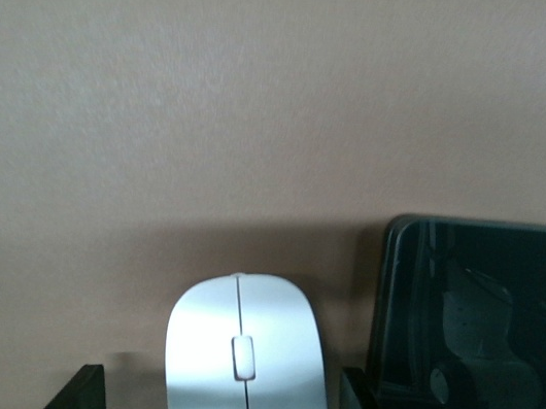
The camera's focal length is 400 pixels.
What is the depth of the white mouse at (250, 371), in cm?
14.3
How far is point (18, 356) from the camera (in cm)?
16.2
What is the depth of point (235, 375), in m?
0.139
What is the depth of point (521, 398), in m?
0.156
